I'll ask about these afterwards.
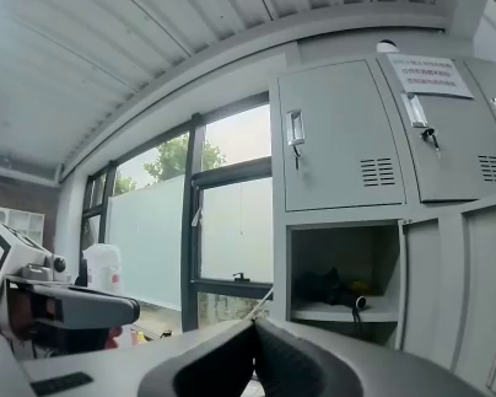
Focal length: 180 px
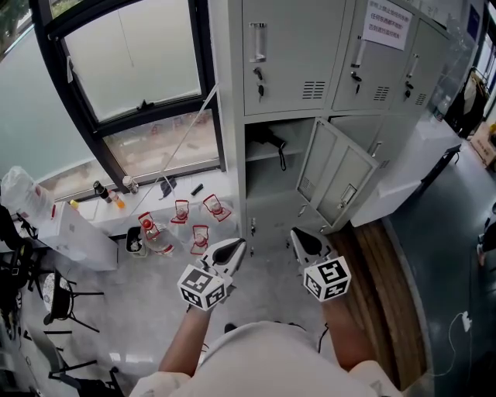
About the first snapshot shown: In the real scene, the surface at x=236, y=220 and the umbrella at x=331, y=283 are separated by 908mm, point to point.
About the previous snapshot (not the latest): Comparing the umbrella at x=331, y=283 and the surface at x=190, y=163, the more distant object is the surface at x=190, y=163.
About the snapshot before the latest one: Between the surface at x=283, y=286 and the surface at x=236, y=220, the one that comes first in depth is the surface at x=283, y=286.
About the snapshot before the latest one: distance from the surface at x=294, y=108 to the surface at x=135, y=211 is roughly 2041mm
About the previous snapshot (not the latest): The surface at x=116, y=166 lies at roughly 2501mm from the camera.
